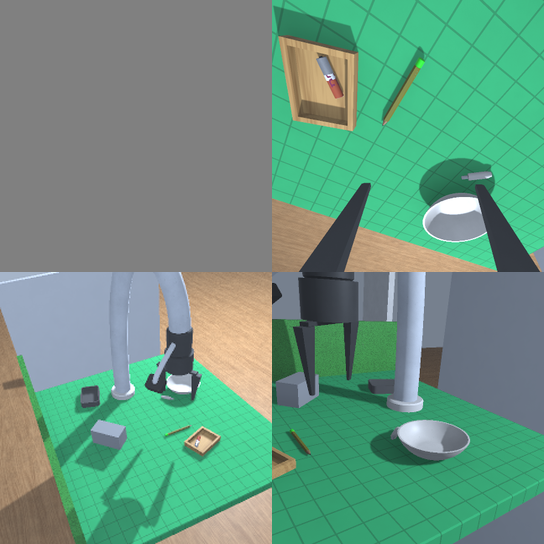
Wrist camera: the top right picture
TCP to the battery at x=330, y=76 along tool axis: 0.09 m
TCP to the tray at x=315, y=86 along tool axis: 0.10 m
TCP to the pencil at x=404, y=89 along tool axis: 0.10 m
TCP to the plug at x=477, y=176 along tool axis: 0.10 m
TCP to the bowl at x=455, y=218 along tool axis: 0.11 m
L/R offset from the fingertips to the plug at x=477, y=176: 0.08 m to the right
